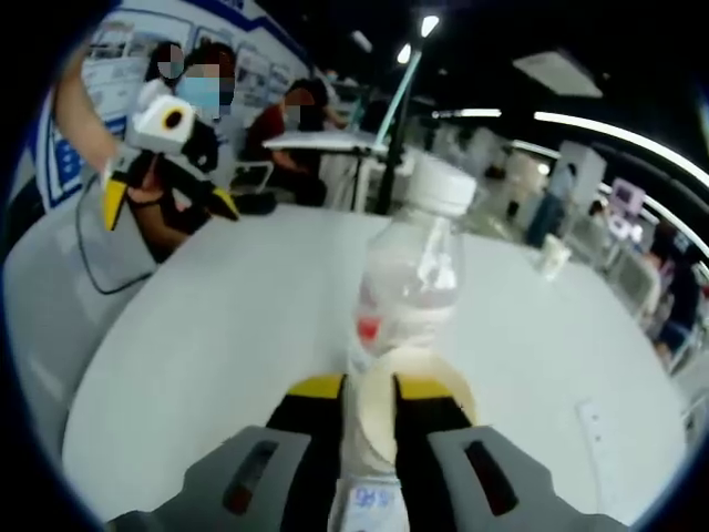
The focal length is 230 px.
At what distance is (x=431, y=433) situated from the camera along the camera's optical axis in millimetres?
61

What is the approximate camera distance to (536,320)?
0.971 feet

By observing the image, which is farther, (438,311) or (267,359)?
(267,359)

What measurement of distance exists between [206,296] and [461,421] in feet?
0.911

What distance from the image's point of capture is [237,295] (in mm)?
245

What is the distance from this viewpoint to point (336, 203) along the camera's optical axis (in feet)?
5.102

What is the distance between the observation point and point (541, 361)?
22.7 cm

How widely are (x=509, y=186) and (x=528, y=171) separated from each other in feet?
1.877

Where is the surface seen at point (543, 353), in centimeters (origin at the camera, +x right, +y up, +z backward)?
(24.4, -11.2, -23.9)

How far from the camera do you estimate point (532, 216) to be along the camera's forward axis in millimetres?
2866

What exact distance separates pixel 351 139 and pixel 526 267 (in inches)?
19.84

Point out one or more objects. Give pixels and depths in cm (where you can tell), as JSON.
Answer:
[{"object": "clear plastic water bottle", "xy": [410, 277]}, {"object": "small pale paper cup", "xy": [382, 416], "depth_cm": 8.8}]

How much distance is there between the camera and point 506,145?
12.092ft

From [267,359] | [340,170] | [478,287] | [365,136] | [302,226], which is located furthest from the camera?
[340,170]

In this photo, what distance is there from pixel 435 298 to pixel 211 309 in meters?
0.233

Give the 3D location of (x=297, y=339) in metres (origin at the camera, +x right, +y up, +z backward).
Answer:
(-0.066, -0.067, -0.215)

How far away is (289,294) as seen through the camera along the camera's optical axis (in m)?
0.264

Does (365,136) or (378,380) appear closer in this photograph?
(378,380)
